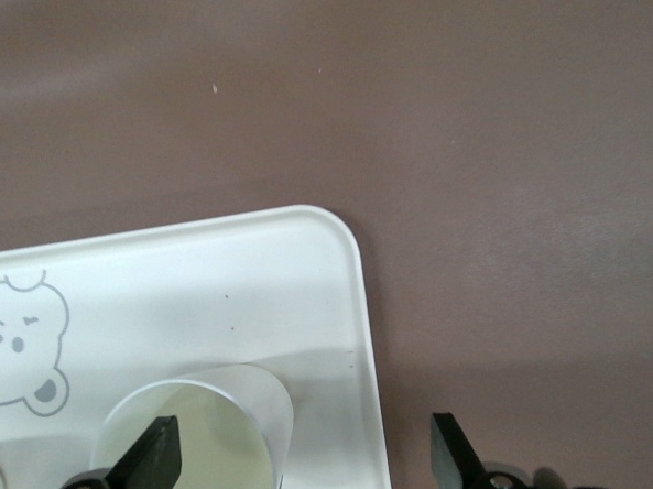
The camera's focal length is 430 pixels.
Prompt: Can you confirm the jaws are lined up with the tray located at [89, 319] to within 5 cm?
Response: No.

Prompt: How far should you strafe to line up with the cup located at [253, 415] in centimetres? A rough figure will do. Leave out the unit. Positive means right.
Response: -2

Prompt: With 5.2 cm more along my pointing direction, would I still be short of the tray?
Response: Yes.

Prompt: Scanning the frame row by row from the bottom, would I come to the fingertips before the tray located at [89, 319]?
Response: Yes.

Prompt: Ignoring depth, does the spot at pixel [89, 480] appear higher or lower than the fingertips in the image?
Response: Lower.

